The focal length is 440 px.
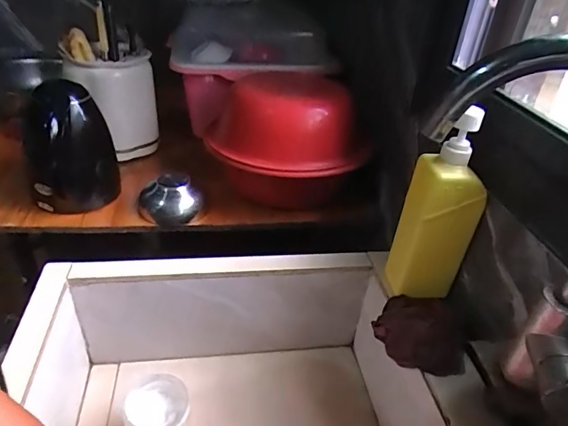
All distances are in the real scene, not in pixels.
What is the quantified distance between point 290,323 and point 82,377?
33.1 centimetres

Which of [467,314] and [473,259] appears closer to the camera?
[467,314]

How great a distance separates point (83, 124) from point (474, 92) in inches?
26.10

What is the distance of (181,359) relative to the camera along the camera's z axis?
0.71 meters

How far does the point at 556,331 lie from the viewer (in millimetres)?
408

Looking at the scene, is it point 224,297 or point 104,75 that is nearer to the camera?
point 224,297

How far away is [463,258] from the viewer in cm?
61.9

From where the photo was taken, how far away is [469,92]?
318 mm

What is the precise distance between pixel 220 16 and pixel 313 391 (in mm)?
829

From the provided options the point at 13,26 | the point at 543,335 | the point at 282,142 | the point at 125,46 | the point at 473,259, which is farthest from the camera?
the point at 13,26

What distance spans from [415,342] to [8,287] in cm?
119.4

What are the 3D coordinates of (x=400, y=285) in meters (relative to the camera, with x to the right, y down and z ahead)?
(0.176, 0.109, 0.655)

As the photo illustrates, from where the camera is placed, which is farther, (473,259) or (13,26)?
(13,26)

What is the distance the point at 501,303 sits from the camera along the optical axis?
52.5 centimetres

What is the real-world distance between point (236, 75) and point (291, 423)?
63.1 cm

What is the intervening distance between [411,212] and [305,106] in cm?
26.9

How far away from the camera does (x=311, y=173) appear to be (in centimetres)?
72.8

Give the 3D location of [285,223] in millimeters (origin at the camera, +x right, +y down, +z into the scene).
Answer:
(3, 19, 801)

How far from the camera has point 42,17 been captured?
1184mm

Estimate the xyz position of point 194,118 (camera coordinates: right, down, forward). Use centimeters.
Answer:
(-19.6, -20.7, 95.6)

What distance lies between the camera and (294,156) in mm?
796

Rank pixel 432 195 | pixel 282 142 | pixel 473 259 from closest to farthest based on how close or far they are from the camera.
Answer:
pixel 432 195 → pixel 473 259 → pixel 282 142

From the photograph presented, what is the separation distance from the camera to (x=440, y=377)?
52.6cm
